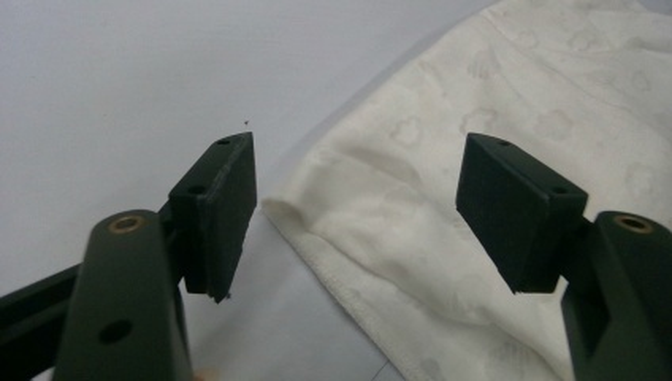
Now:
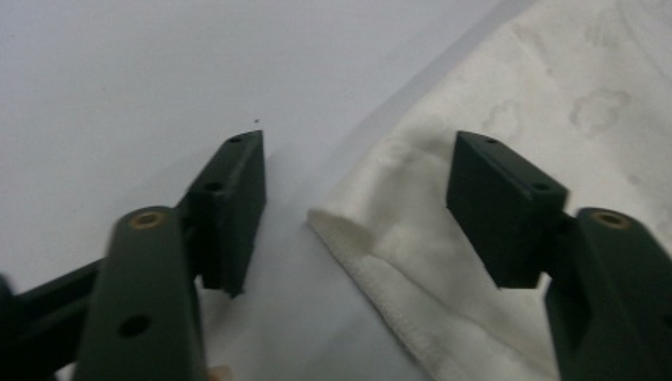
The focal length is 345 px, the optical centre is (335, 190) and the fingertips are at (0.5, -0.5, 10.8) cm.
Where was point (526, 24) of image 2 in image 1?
[427, 59]
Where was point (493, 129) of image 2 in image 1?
[398, 138]
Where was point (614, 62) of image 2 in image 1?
[486, 88]
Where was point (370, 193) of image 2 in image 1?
[304, 184]
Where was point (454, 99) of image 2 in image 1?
[367, 116]
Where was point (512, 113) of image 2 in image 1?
[414, 126]
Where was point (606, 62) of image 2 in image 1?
[481, 88]
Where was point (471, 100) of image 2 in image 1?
[381, 117]
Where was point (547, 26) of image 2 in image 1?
[442, 61]
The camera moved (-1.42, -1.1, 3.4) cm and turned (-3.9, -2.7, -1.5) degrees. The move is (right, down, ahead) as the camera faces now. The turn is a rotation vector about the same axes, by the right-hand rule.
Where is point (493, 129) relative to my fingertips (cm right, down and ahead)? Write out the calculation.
In image 1: (398, 138)
Lens distortion: small
Corrected for the turn = (398, 138) rotated by (3.9, 2.7, 1.5) degrees = (418, 115)
Disparity in x = 418 - 493 = -75 px
Pixels from centre = 418 - 335 = 83 px
Depth = (focal length · move right - pixels from centre · move ahead) / disparity = (345 · (-1.42) - 83 · 3.4) / (-75) = (-489.9 - 282.2) / (-75) = -772.1 / (-75) = 10.3 cm
Right of the camera = (x - centre x) · depth / focal length = (493 - 335) · 10.3 / 345 = 4.7 cm
Down from the camera = (y - centre y) · depth / focal length = (129 - 190) · 10.3 / 345 = -1.8 cm
From the fingertips = (right, down, depth) - fingertips = (4.7, -1.8, 10.3) - (0.5, -0.5, 10.8) = (4.2, -1.3, -0.5) cm
If I closed now, would that point be between the fingertips? maybe
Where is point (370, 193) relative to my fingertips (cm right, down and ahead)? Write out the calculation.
In image 1: (304, 184)
Lens distortion: small
Corrected for the turn = (304, 184) rotated by (3.9, 2.7, 1.5) degrees = (321, 160)
Disparity in x = 321 - 370 = -49 px
Pixels from centre = 321 - 335 = -14 px
Depth = (focal length · move right - pixels from centre · move ahead) / disparity = (345 · (-1.42) - (-14) · 3.4) / (-49) = (-489.9 - (-47.6)) / (-49) = -442.3 / (-49) = 9.0 cm
Right of the camera = (x - centre x) · depth / focal length = (370 - 335) · 9.0 / 345 = 0.9 cm
Down from the camera = (y - centre y) · depth / focal length = (193 - 190) · 9.0 / 345 = 0.1 cm
From the fingertips = (right, down, depth) - fingertips = (0.9, 0.1, 9.0) - (0.5, -0.5, 10.8) = (0.4, 0.6, -1.8) cm
If I closed now, would that point be between the fingertips? yes
